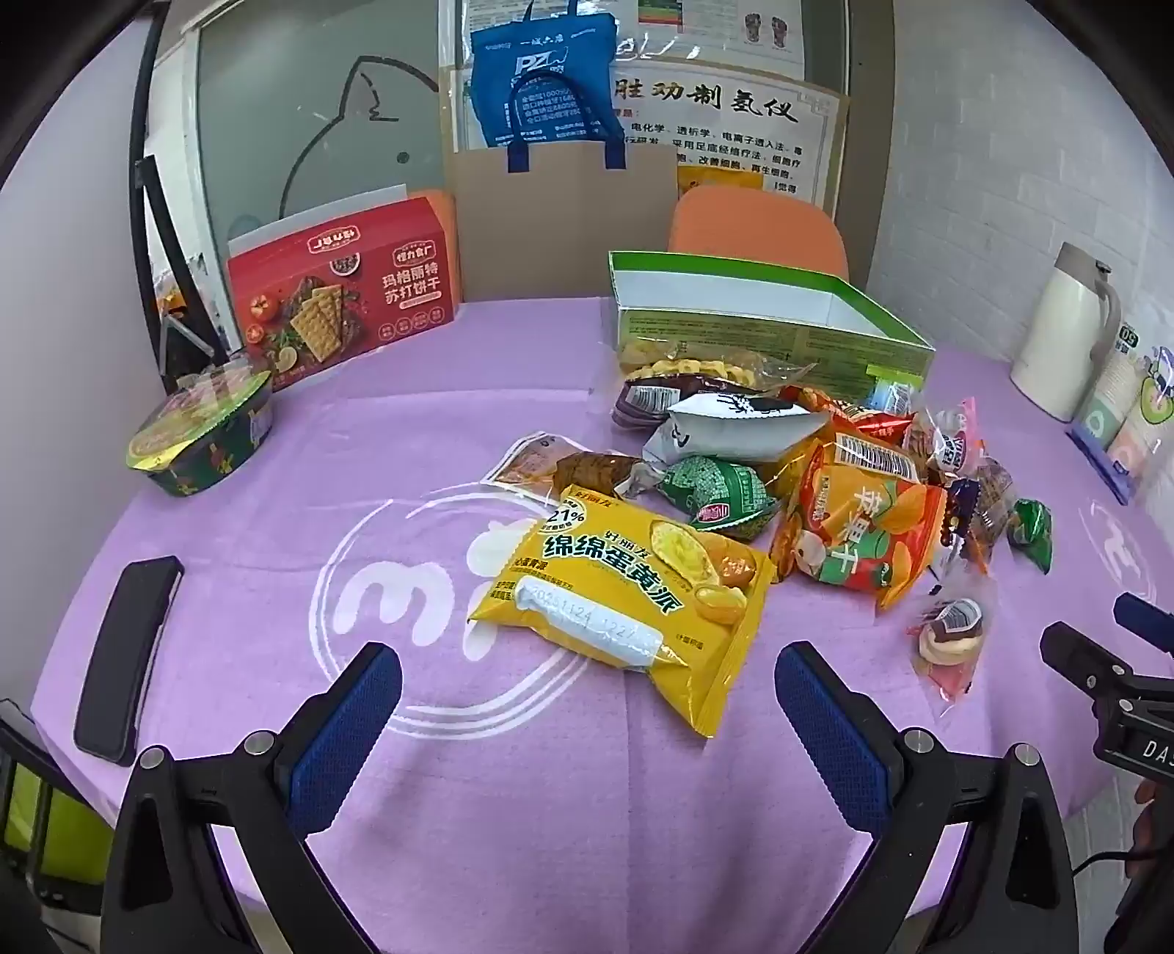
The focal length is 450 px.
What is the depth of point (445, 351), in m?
0.40
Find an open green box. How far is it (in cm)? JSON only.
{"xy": [771, 331], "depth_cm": 29.1}
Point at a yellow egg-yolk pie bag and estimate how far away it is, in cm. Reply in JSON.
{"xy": [624, 588], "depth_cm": 16.9}
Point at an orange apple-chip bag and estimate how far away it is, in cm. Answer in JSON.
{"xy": [859, 529], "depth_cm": 19.2}
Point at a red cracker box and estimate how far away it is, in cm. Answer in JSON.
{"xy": [345, 294], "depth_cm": 36.2}
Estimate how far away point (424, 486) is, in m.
0.26
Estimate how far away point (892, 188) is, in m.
0.71
